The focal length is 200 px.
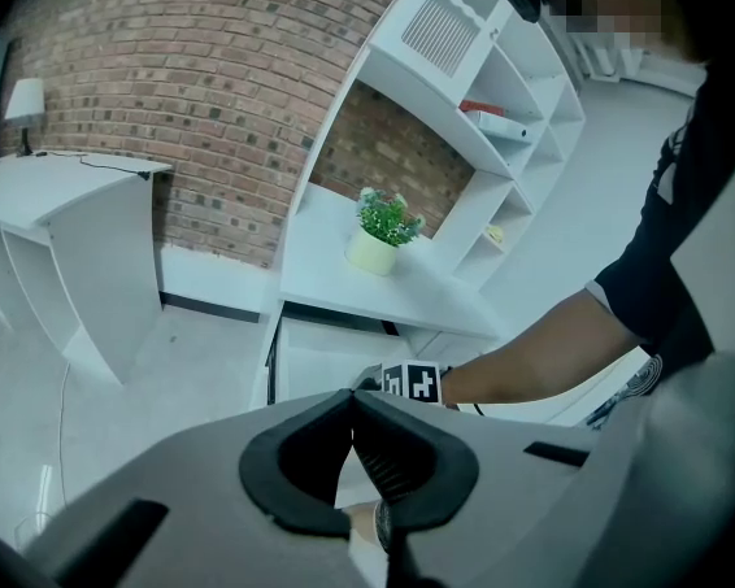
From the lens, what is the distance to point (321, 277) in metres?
0.343

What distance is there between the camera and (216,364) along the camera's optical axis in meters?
0.753

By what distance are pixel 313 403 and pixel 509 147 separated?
1.094 metres

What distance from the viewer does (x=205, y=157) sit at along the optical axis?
0.525m

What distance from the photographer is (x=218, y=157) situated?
547mm

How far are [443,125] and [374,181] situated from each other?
36.7cm

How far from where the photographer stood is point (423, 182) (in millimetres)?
878

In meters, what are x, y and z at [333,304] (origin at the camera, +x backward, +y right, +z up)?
(-0.306, -0.054, -0.017)

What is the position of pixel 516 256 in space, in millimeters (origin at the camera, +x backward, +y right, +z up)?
(-990, 858, 213)

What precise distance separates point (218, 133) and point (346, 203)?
23.16 inches

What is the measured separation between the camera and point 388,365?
28.7 centimetres

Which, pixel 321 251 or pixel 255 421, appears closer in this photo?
pixel 255 421

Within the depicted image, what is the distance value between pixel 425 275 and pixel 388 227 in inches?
12.47

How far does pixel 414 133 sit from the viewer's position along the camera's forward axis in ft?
2.340

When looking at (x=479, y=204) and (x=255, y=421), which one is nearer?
(x=255, y=421)

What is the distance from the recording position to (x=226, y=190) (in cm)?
63.7

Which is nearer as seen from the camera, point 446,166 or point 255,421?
point 255,421
